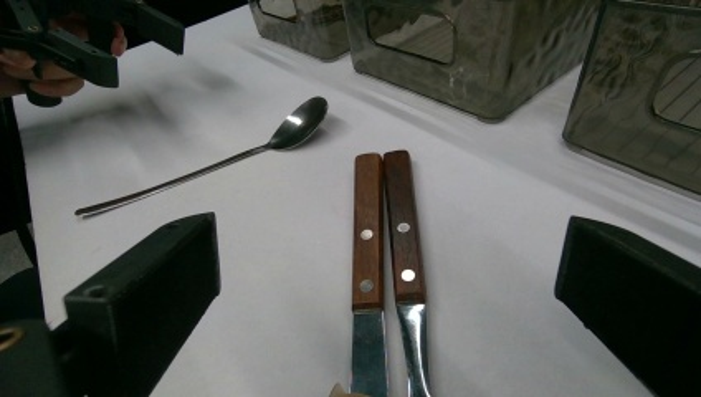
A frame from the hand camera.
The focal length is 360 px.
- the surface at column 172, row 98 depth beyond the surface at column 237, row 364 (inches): 8
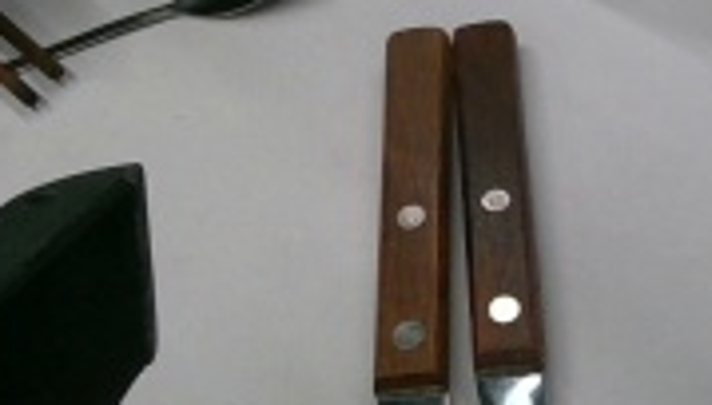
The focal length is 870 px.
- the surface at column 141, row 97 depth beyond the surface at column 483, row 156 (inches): 2
